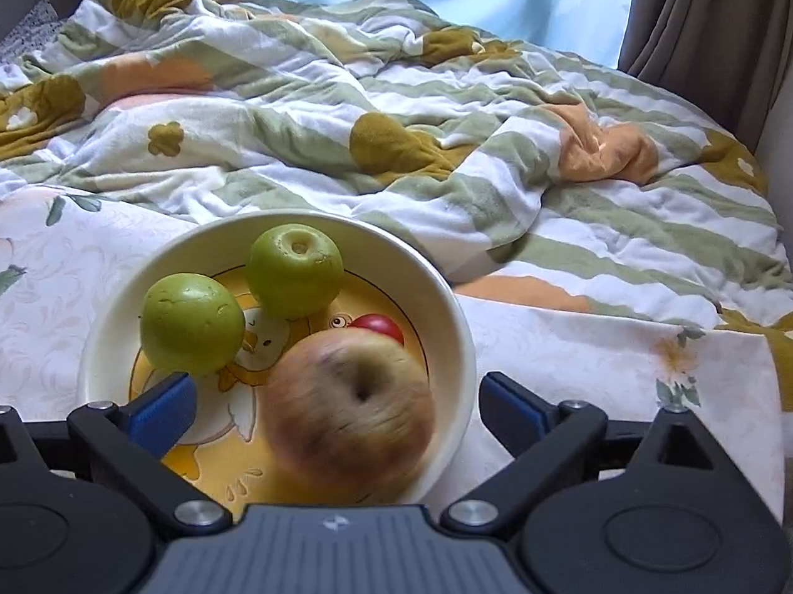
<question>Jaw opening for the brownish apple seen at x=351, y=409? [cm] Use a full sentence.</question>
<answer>The real width of the brownish apple seen at x=351, y=409 is roughly 6.6 cm.</answer>
